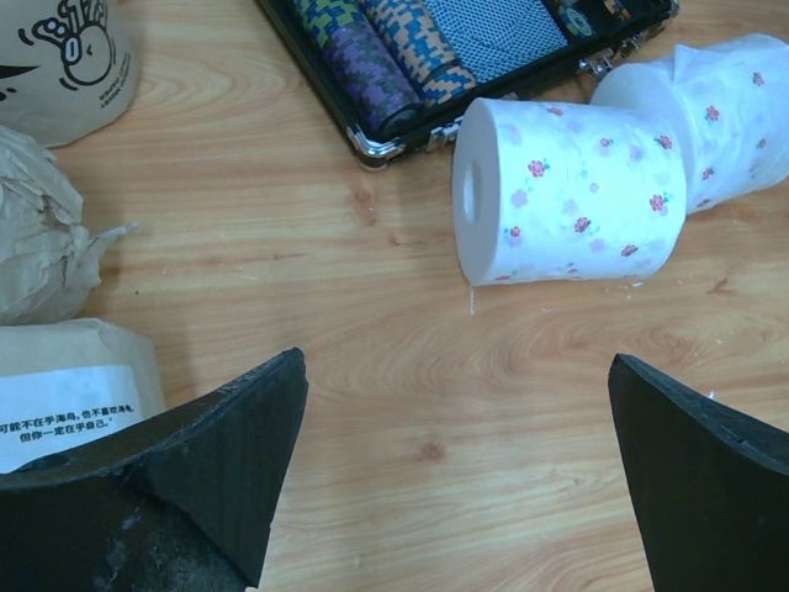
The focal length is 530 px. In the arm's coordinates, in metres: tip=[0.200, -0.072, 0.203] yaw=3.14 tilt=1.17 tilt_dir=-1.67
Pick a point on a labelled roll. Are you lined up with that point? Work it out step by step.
Labelled roll: pixel (46, 392)
Where the gripper would land if it went straight down: (384, 409)
Offset right in the image: about -0.142 m
Offset up in the image: about -0.004 m
Image right, in the arm's axes = (cos(yaw), sin(yaw)) = (cos(3.14), sin(3.14)) = (-1.000, 0.002)
Image up, in the arm's axes = (-sin(yaw), cos(yaw)) = (-0.002, -1.000)
Move = offset right * image right + offset up * image up = -0.142 * (-1.000, 0.002) + (-0.004) * (-0.002, -1.000) = (0.142, 0.004) m
Target = tip + move = (0.200, -0.072) + (0.142, 0.004) = (0.342, -0.068) m
Distance to move = sqrt(0.142^2 + 0.004^2) = 0.142 m
Lined up (within 0.02 m)? 0.142 >= 0.02, so no
